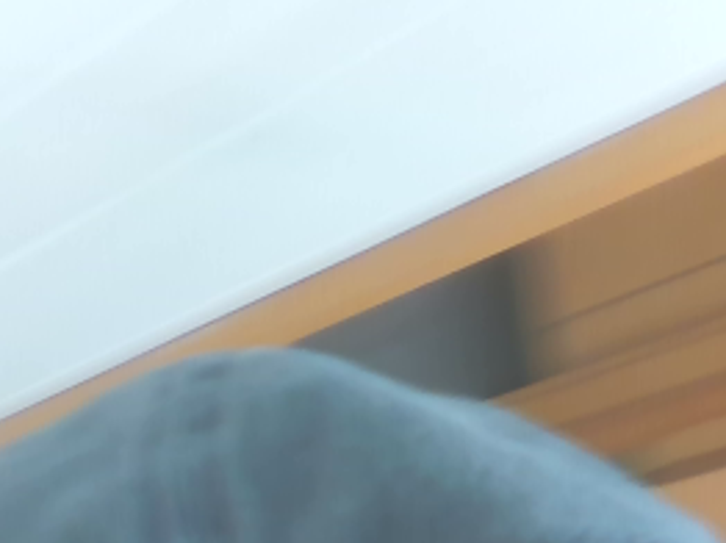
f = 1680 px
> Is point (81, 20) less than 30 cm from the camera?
No.
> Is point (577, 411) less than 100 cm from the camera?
No.
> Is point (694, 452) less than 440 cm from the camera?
Yes.
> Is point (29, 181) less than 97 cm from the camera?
Yes.
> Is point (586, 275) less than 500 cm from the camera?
Yes.
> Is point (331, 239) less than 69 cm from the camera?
No.
